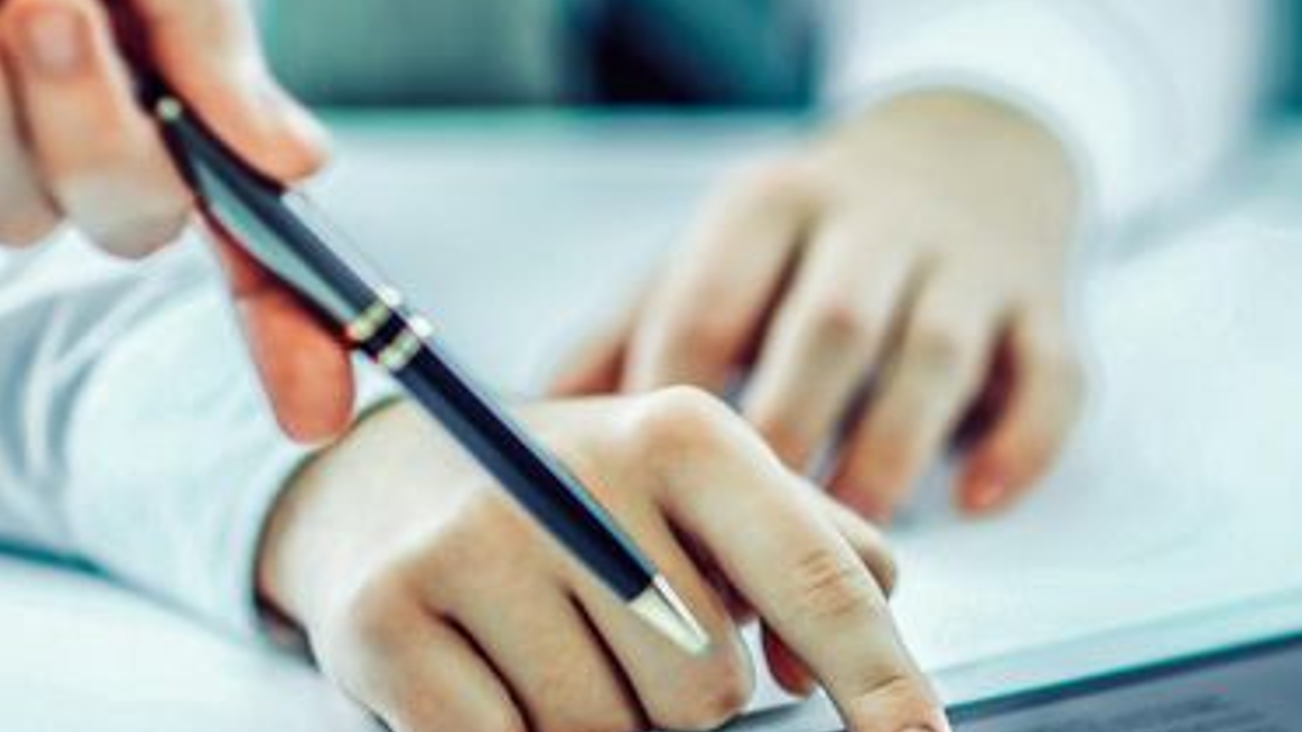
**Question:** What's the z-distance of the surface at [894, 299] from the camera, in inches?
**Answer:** 44.2 inches

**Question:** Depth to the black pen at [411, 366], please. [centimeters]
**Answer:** 89.1 centimeters

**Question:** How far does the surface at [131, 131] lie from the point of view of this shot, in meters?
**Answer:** 0.908 meters

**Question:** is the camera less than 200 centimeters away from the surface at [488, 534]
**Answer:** Yes

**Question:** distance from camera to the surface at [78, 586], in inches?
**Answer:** 40.2 inches

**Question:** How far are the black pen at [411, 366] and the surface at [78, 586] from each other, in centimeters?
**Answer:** 16.4 centimeters

